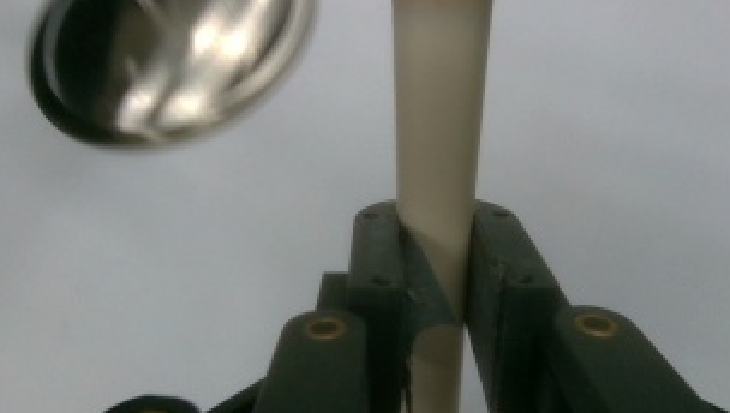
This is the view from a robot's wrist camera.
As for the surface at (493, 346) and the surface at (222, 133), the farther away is the surface at (222, 133).
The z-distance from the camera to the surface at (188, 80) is 24.0 centimeters.
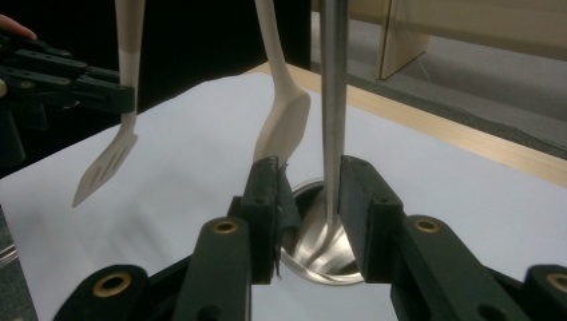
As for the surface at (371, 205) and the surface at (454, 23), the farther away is the surface at (454, 23).
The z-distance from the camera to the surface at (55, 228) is 37.4 centimeters.
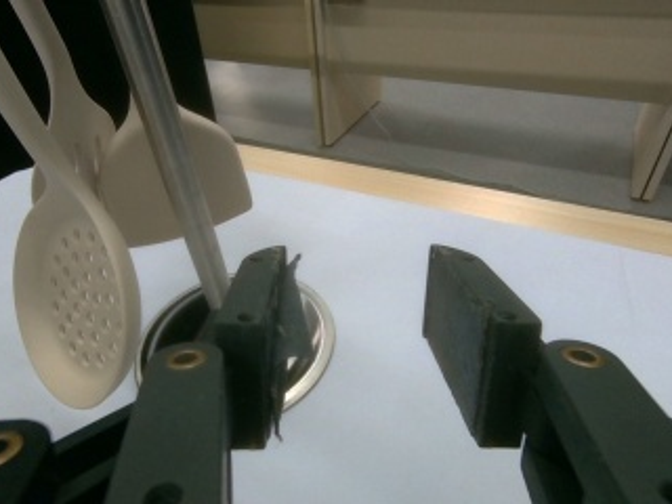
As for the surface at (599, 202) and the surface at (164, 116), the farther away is the surface at (599, 202).
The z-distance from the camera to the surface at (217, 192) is 28.8 centimeters.
